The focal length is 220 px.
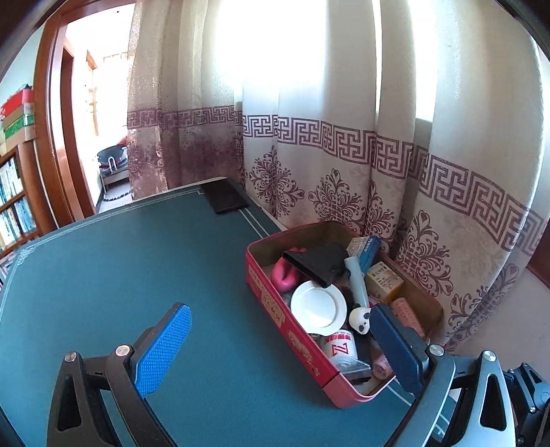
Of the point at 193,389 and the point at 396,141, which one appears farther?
the point at 396,141

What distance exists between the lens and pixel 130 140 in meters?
0.453

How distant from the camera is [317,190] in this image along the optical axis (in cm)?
39.0

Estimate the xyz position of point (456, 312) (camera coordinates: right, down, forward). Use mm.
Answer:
(219, 102, 174)

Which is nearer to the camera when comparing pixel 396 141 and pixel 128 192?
pixel 396 141

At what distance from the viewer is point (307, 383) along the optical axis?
19.1cm

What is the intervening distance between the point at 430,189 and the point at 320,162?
0.199m

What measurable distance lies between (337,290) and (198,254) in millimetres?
245

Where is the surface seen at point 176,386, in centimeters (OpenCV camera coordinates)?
(-11.5, 18.2, 17.4)

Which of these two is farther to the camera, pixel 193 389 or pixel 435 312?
pixel 435 312

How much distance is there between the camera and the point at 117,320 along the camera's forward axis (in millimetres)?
233

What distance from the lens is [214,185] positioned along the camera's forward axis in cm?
57.7

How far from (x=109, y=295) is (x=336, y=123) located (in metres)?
0.445

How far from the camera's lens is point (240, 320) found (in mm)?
262

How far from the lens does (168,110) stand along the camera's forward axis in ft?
1.566

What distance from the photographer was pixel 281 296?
0.810 feet

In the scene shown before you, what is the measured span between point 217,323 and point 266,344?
0.070m

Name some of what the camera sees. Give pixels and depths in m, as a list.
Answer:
- white roll (338, 347): 0.190 m
- black wallet (226, 200): 0.513 m
- pink tin box (277, 310): 0.237 m
- yellow carton (382, 281): 0.266 m
- white saucer (318, 303): 0.228 m
